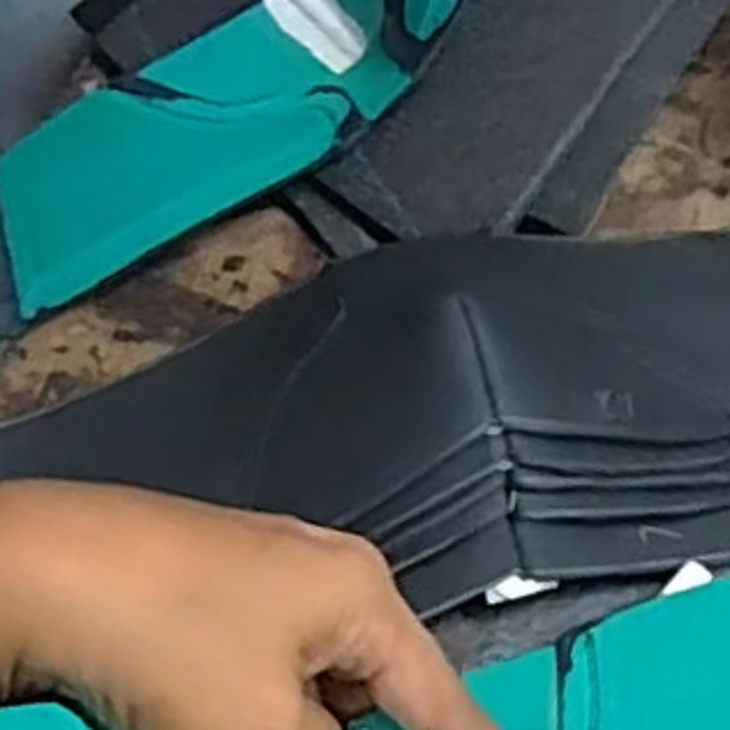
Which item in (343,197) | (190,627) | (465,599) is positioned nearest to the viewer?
(190,627)

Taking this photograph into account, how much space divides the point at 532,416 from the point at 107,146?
191 millimetres

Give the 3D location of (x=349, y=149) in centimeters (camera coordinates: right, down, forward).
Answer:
(-0.5, -7.6, 45.9)

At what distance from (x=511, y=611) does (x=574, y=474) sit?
44 mm

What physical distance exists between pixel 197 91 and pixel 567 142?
0.458ft

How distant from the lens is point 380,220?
1.503 ft

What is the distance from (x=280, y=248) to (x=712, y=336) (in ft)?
0.502

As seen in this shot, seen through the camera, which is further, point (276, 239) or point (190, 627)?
point (276, 239)

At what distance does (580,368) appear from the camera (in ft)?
1.325

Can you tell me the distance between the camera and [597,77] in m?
0.441

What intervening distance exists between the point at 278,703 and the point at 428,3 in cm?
25.6

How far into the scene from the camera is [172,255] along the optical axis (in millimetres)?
467

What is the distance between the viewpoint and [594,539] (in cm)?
40.5

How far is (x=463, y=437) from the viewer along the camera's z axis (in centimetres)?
38.4

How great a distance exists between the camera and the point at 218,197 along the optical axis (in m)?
0.461

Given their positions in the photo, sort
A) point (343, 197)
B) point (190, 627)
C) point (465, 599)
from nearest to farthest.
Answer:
point (190, 627), point (465, 599), point (343, 197)

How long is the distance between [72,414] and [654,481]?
0.180 metres

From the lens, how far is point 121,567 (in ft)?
0.916

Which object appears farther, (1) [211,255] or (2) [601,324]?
(1) [211,255]

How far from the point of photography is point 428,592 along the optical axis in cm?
39.1

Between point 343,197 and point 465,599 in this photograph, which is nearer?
point 465,599

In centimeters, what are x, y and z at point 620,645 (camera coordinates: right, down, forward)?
(7.1, 7.8, 37.7)

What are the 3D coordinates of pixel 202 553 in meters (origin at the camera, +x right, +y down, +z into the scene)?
(-0.035, 0.040, 0.289)
